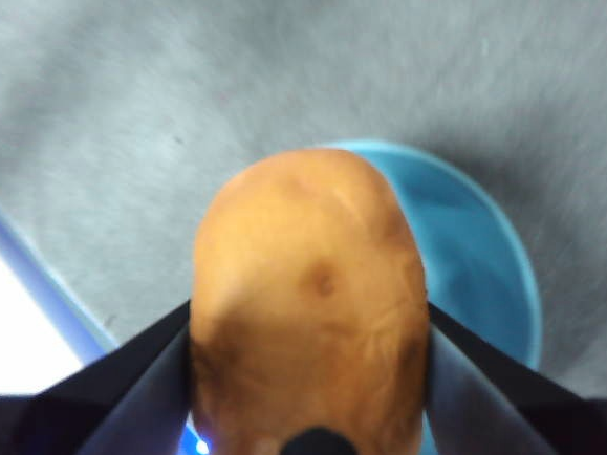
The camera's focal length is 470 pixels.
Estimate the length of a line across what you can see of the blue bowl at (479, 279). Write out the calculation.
Physical size ≈ 9.0 cm
Edge pixels: (391, 143), (538, 363)
Apparent size = √((538 − 391)² + (363 − 143)²) = 265 px
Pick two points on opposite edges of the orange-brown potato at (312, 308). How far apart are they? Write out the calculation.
Physical size ≈ 5.0 cm
Edge pixels: (192, 308), (426, 308)
Apparent size = 426 − 192 = 234 px
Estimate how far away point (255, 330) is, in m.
0.090
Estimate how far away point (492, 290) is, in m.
0.185
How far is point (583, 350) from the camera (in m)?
0.188
